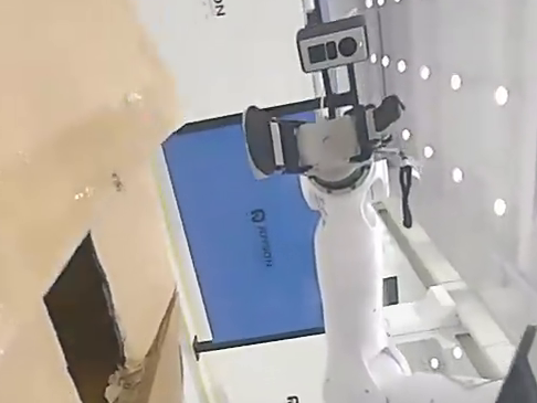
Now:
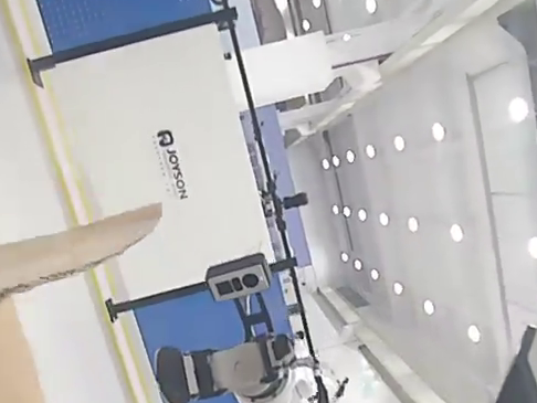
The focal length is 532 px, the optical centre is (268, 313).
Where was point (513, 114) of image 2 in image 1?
out of view
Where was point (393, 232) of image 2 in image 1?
[433, 88]
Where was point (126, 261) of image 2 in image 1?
[154, 91]
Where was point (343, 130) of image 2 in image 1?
out of view
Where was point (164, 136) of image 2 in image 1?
out of view
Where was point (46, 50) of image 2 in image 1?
out of view
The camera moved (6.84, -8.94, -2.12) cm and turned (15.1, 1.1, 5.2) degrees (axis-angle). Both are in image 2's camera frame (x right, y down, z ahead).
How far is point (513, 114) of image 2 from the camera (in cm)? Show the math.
Same point in image 1: out of view, so can't triangulate
Estimated depth ≈ 574.0 cm
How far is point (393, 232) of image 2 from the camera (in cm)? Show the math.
Same point in image 1: (433, 88)
Lens distortion: small
Corrected for the turn = (433, 88) rotated by (-15.1, -1.1, -5.2) degrees = (397, 228)
Parallax in x = 397 - 393 = 4 px, too small to triangulate
Estimated depth ≈ 839.0 cm
